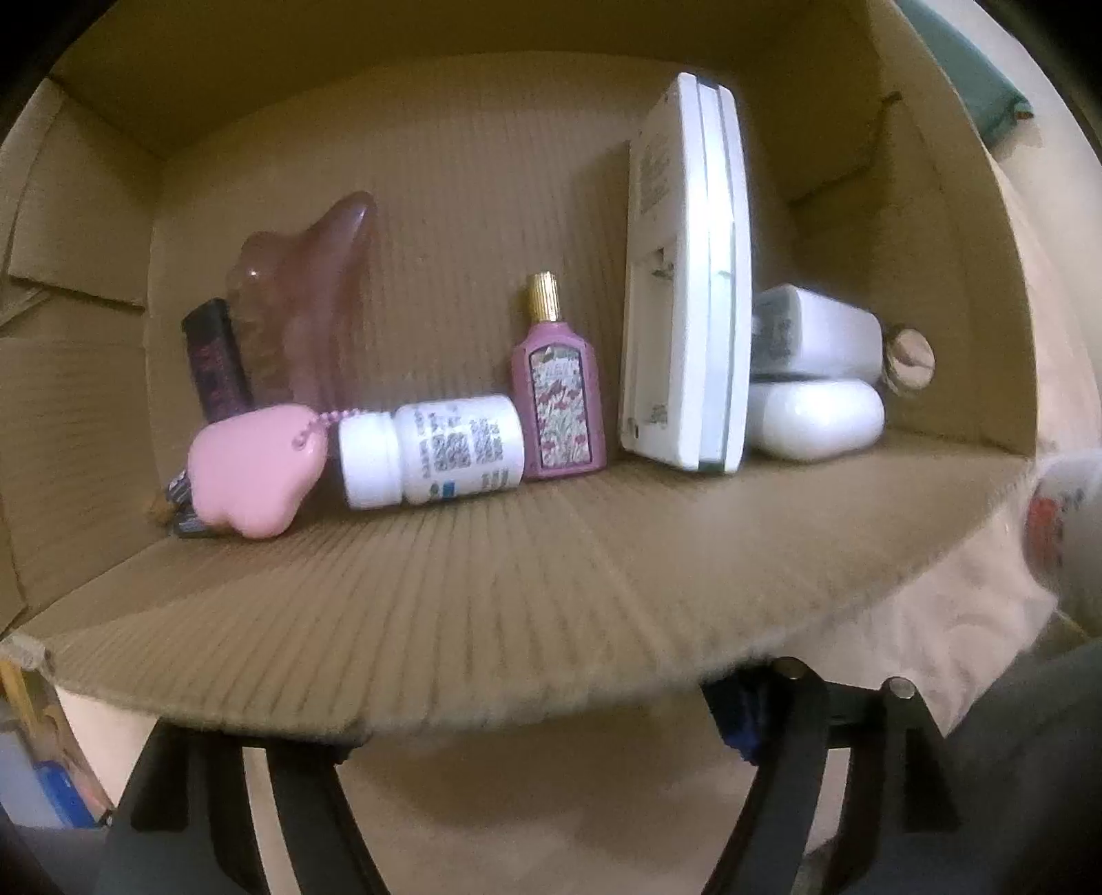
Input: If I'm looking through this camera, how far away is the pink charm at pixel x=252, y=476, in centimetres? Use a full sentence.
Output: The range from the camera to the pink charm at pixel x=252, y=476 is 9.1cm.
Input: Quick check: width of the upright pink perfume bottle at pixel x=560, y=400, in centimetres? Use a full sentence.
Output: The upright pink perfume bottle at pixel x=560, y=400 has a width of 2.4cm.
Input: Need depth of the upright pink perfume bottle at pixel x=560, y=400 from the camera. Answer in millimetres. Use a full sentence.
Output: The upright pink perfume bottle at pixel x=560, y=400 lies at roughly 116mm from the camera.
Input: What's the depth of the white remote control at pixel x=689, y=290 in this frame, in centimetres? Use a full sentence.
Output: The white remote control at pixel x=689, y=290 has a depth from the camera of 9.0cm.
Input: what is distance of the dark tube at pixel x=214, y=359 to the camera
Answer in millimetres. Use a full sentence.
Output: The distance from the camera to the dark tube at pixel x=214, y=359 is 103mm.
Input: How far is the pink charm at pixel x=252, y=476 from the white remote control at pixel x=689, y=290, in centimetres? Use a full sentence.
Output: The actual distance between the pink charm at pixel x=252, y=476 and the white remote control at pixel x=689, y=290 is close to 11.8cm.
